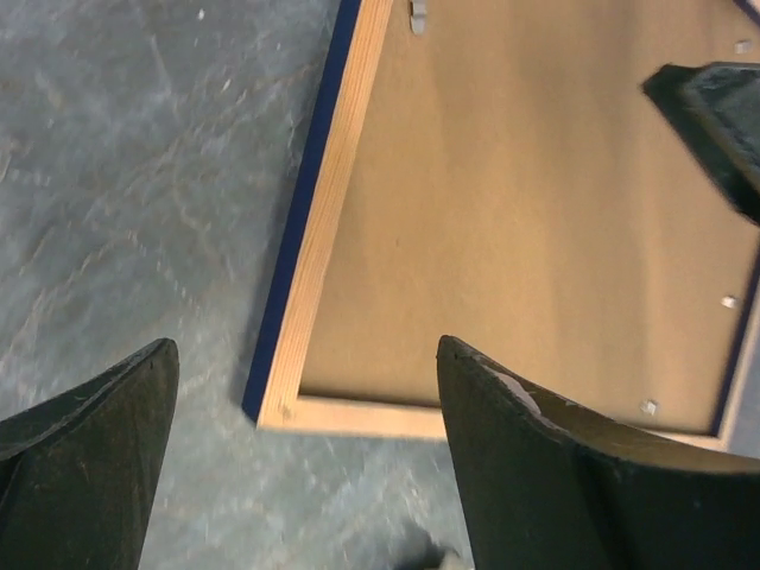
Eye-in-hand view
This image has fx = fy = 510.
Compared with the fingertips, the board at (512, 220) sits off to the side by 0.12 meters right.
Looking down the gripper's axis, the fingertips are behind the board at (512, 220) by 0.13 meters.
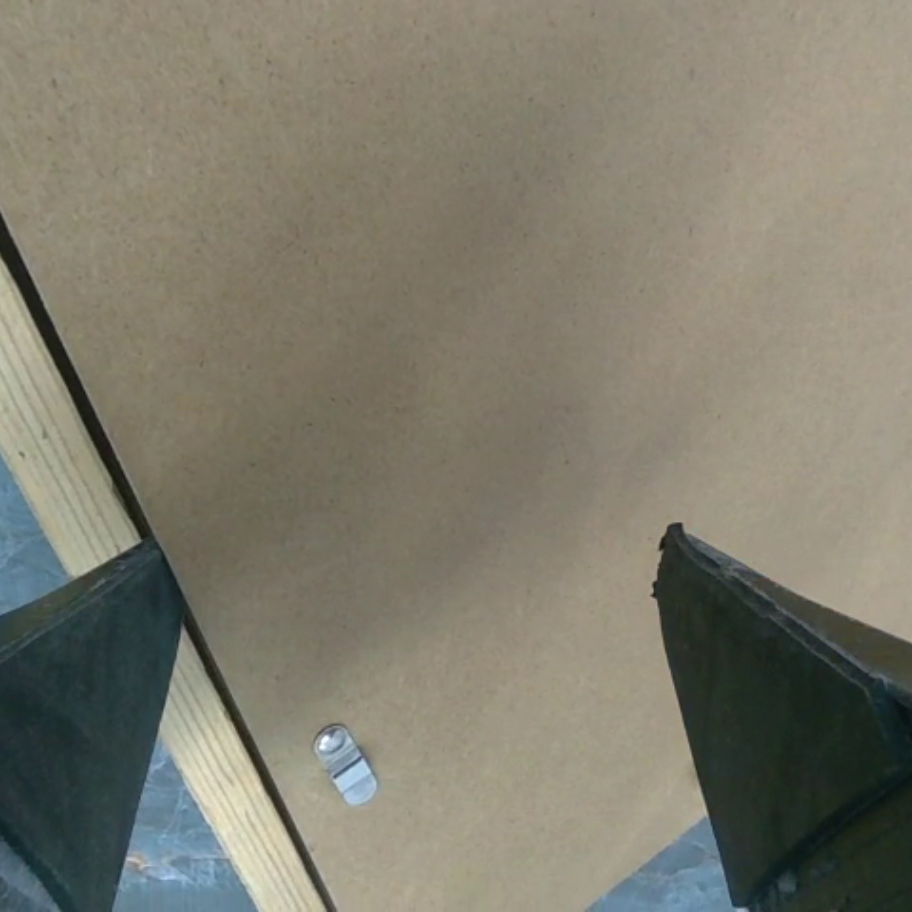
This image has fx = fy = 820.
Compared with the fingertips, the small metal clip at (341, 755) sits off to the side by 0.02 meters left.
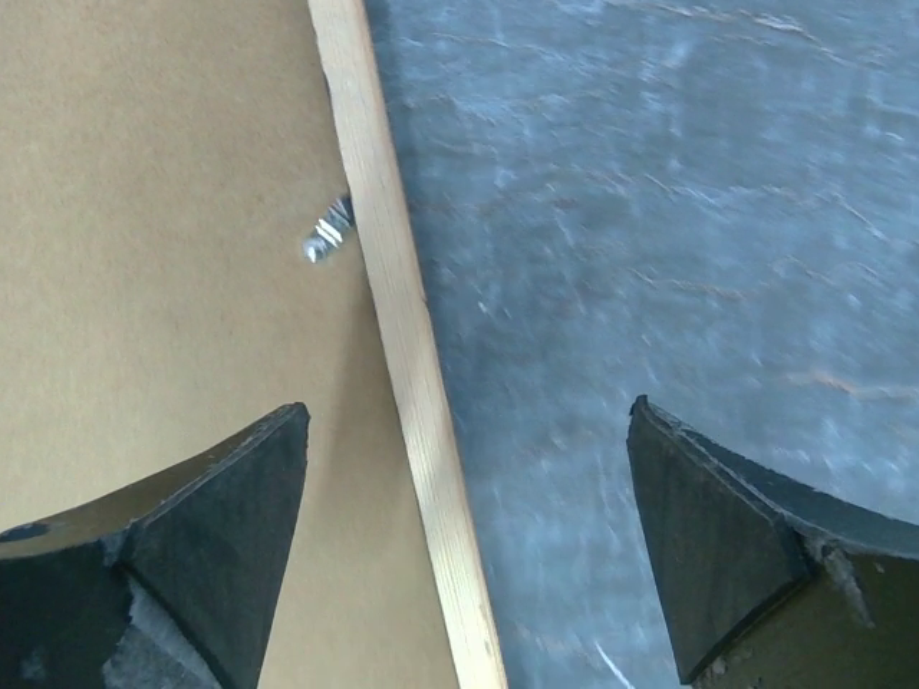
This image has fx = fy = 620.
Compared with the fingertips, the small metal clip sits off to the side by 0.04 meters left.
